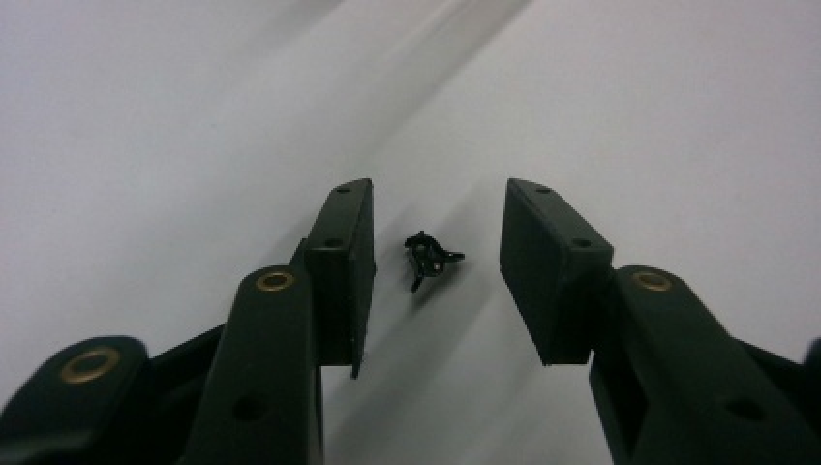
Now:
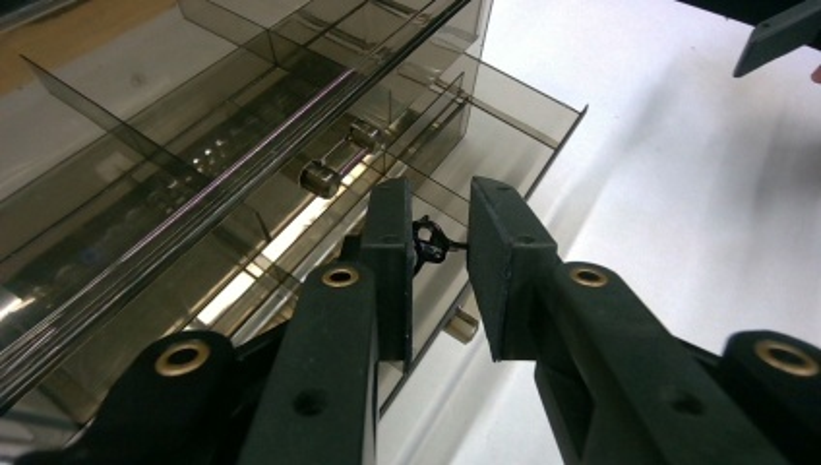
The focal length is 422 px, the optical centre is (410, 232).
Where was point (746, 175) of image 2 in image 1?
out of view
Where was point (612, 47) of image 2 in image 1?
out of view
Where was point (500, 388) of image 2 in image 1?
out of view
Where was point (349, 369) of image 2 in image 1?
on the gripper
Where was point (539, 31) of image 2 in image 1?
out of view
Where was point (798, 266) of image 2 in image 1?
out of view
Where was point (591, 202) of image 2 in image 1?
out of view
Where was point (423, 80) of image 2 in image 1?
out of view
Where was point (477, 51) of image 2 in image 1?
out of view
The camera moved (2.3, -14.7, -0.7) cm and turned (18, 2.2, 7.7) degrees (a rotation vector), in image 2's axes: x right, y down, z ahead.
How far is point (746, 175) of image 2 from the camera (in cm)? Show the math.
In image 1: out of view, so can't triangulate
Estimated depth: about 27.1 cm
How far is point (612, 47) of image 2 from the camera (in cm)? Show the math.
In image 1: out of view, so can't triangulate
Estimated depth: about 34.0 cm
